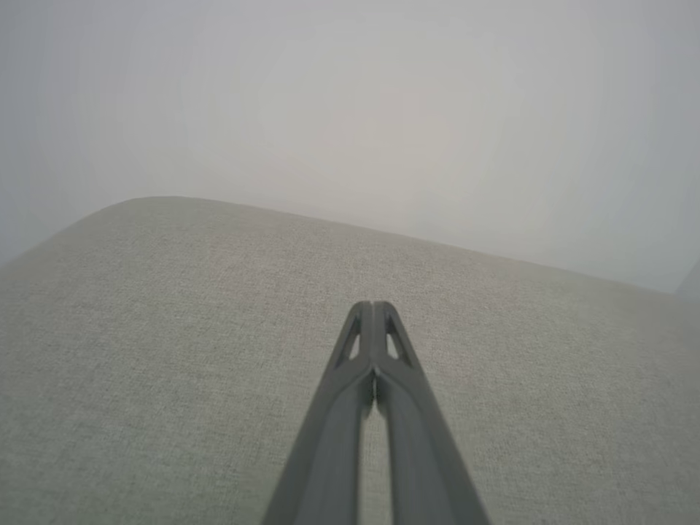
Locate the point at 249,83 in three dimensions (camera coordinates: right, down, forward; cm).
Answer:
(-15.7, -28.2, 58.2)

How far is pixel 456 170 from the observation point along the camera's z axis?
0.620 meters

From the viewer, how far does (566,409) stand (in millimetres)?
252

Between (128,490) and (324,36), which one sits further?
(324,36)

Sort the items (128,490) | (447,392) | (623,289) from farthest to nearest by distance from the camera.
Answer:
(623,289)
(447,392)
(128,490)

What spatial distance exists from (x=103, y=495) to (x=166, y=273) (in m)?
0.199

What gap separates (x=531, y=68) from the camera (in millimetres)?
532

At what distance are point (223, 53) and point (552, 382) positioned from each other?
2.029 feet

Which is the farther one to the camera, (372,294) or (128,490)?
(372,294)

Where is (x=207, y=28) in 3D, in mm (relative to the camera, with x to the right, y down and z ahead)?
(-207, -342, 541)

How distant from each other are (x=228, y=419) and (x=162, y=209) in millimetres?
344

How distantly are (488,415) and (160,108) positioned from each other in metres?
0.653

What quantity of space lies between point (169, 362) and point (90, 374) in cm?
4.6

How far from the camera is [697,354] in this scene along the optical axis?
13.32 inches

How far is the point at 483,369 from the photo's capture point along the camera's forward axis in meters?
0.276

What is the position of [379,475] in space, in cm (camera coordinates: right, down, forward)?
(1.7, 12.2, 19.5)

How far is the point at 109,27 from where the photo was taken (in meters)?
0.544

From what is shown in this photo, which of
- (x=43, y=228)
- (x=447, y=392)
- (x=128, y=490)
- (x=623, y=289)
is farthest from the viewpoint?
(x=43, y=228)

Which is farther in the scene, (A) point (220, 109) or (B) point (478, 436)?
(A) point (220, 109)

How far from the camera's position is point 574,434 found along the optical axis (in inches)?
9.24

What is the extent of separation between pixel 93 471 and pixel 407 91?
582 millimetres

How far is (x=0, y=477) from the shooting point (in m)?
0.176

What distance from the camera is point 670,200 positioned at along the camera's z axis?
611mm
